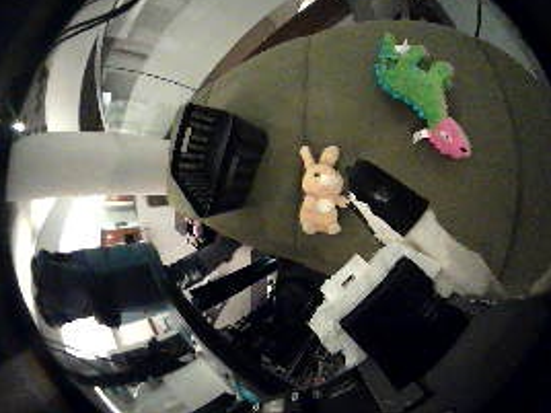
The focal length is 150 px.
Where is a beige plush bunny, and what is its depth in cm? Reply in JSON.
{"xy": [321, 188], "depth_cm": 28.2}
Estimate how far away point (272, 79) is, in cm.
42.6
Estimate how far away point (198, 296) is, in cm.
30.1
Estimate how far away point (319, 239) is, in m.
0.37
